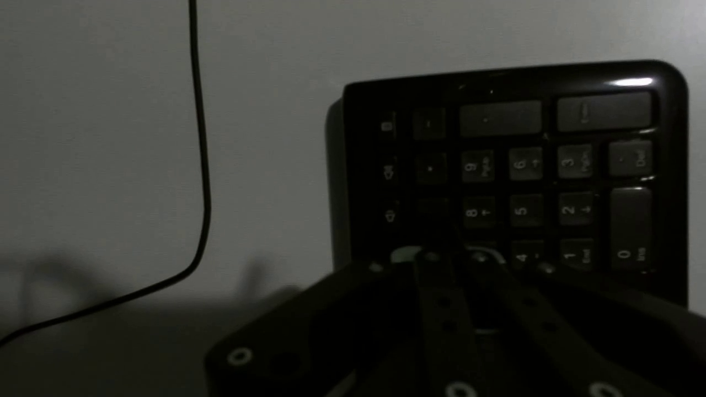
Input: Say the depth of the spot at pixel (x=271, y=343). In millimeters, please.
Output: 90 millimeters
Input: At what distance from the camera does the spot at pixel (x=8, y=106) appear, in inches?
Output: 9.6 inches
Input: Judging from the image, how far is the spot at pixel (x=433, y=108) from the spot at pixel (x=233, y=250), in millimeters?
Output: 130 millimeters
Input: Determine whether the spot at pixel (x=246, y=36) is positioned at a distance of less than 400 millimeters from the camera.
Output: Yes
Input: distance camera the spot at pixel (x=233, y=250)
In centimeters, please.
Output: 22.0 centimeters
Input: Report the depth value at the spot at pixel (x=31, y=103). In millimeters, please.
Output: 241 millimeters
